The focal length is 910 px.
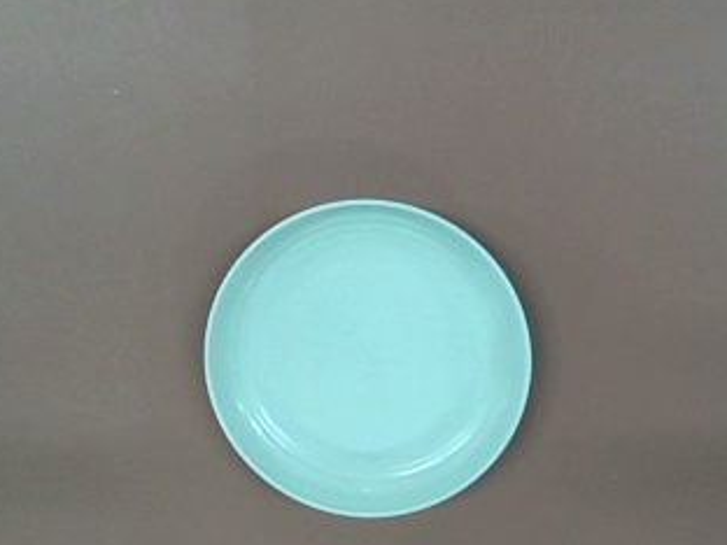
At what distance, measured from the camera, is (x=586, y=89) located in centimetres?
53.0

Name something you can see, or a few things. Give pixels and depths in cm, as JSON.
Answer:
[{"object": "green plate", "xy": [369, 359], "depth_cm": 56.5}]

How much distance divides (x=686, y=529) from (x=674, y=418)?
7.6 centimetres

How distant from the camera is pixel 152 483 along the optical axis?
600 mm

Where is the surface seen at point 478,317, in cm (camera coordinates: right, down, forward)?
(7.1, 2.8, 55.2)

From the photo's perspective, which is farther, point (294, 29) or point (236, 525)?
point (236, 525)

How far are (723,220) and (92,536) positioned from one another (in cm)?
45.8

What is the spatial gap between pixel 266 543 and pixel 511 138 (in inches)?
12.12

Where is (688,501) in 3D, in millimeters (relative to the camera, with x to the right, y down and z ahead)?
(208, 147, 565)

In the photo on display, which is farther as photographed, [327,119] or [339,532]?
[339,532]

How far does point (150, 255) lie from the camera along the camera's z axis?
1.882ft

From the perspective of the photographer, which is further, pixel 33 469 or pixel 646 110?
pixel 33 469

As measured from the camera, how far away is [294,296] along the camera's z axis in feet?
1.843

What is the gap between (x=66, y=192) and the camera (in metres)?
0.572

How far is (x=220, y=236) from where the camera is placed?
56.7 cm

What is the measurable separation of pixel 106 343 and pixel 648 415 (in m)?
0.349

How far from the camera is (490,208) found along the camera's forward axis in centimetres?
54.7

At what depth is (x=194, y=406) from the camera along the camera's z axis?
1.927 feet
